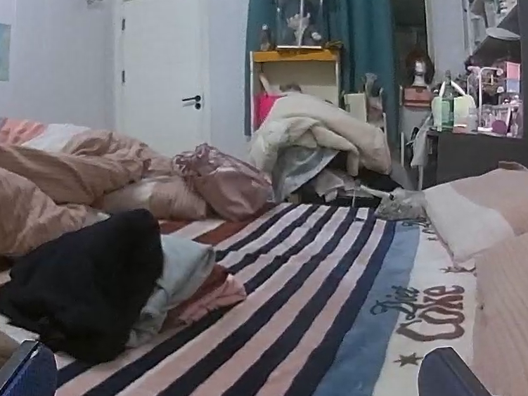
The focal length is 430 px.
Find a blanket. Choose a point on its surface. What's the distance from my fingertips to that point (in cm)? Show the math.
Where the fingertips would meet: pixel (237, 343), depth ≈ 12.9 cm
Blanket: pixel (299, 119), depth ≈ 193.8 cm
Forward = object depth - fingertip depth = 193.8 - 12.9 = 180.9 cm
Right of the fingertips ≈ 30.1 cm
Down from the fingertips ≈ -51.6 cm
Total distance = sqrt(forward^2 + right^2 + down^2) = sqrt(180.9^2 + 30.1^2 + (-51.6)^2) = 190.5 cm
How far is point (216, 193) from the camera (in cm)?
126.5
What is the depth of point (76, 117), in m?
3.35
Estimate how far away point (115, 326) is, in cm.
52.5
